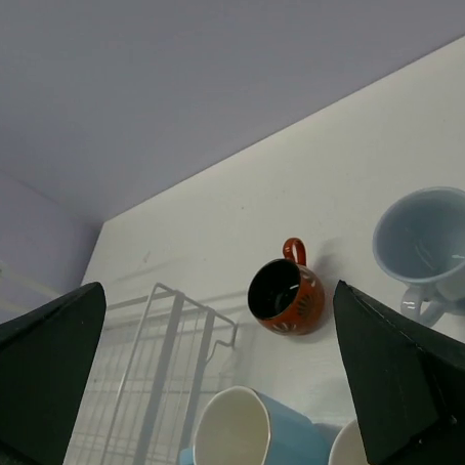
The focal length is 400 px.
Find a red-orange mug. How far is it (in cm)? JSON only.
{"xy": [277, 291], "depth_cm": 48.5}
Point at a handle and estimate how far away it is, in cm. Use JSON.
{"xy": [413, 297], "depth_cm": 30.5}
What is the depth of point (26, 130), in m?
0.794
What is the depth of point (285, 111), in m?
0.669
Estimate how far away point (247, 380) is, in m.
0.481
